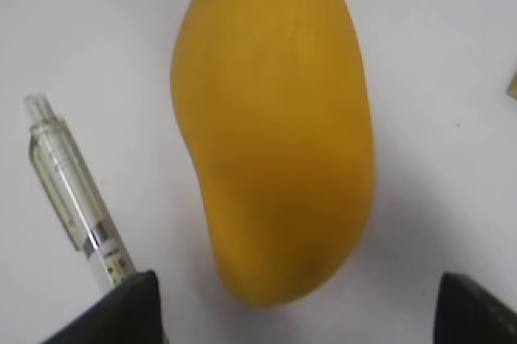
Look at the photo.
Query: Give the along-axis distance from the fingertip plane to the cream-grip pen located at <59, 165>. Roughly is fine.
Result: around 0.08 meters
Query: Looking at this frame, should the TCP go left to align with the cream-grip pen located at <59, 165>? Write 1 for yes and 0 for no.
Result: 1
